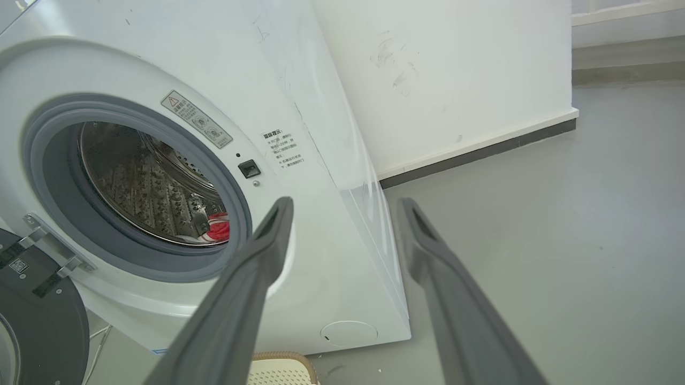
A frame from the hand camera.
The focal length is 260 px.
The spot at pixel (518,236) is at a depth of 65cm.
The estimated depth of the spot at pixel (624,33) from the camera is 105cm.
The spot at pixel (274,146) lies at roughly 30cm from the camera.
